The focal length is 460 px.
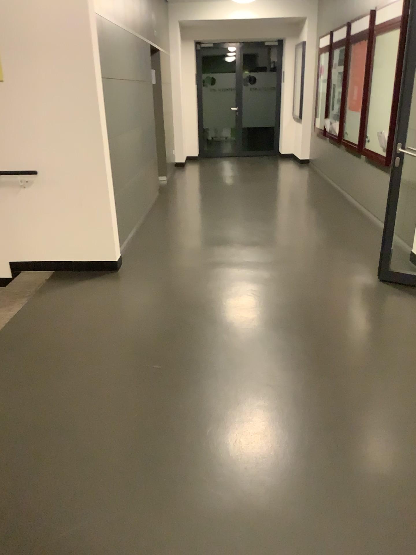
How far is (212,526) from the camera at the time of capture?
1.66 meters

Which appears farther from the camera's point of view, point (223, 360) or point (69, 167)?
point (69, 167)

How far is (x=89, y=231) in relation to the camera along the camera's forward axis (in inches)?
157

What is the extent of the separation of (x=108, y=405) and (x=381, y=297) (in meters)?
2.16

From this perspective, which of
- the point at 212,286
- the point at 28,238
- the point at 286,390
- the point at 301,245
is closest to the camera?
the point at 286,390

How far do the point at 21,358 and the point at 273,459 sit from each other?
164cm

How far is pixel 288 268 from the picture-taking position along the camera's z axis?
13.1 ft

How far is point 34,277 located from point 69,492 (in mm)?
2491

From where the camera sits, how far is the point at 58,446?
2061 mm

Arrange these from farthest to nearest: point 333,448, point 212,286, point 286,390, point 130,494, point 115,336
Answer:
point 212,286 > point 115,336 > point 286,390 > point 333,448 > point 130,494

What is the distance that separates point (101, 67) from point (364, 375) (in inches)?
130

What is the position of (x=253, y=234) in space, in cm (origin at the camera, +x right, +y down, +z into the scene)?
(50, -40, 495)

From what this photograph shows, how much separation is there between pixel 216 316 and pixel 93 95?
6.45 ft

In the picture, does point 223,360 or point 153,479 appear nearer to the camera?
point 153,479

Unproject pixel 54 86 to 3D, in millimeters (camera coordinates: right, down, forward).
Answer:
(-1185, -1430, 3557)

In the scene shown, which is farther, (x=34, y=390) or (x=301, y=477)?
(x=34, y=390)

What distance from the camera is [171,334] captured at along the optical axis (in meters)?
3.01

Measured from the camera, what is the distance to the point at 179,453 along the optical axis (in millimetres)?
2004

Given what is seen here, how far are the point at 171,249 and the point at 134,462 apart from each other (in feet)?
9.18

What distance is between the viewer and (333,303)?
11.0ft

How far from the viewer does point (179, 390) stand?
2.44 metres

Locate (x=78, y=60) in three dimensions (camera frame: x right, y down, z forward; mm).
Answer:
(-980, -1599, 3486)

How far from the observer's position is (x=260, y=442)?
2.05m
